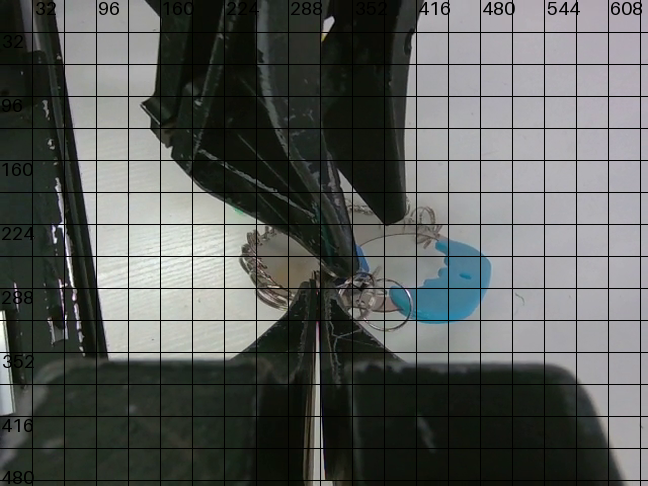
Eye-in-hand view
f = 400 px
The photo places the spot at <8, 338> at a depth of 26.9 cm.
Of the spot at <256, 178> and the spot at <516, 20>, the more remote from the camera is the spot at <516, 20>.
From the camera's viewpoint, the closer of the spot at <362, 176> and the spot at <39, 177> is the spot at <362, 176>.
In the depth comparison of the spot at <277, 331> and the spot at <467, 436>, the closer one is the spot at <467, 436>.
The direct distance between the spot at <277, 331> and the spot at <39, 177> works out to 29.6 cm.
